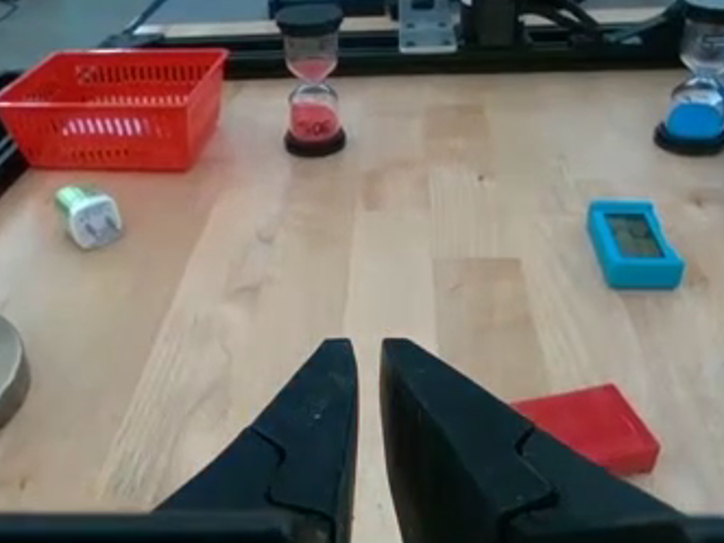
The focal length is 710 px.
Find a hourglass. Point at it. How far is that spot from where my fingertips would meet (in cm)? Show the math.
Where the fingertips would meet: pixel (360, 362), depth ~ 11.0 cm
Hourglass: pixel (306, 22), depth ~ 47.4 cm
Forward = object depth - fingertip depth = 47.4 - 11.0 = 36.4 cm
Right of the fingertips ~ -0.3 cm
Down from the fingertips ~ -16.4 cm
Straight-line distance = sqrt(forward**2 + right**2 + down**2) = sqrt(36.4**2 + (-0.3)**2 + (-16.4)**2) = 39.9 cm
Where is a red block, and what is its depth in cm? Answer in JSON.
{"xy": [587, 417], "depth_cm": 27.8}
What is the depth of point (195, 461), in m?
0.30
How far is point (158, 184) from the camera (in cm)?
50.1
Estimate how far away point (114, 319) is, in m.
0.38
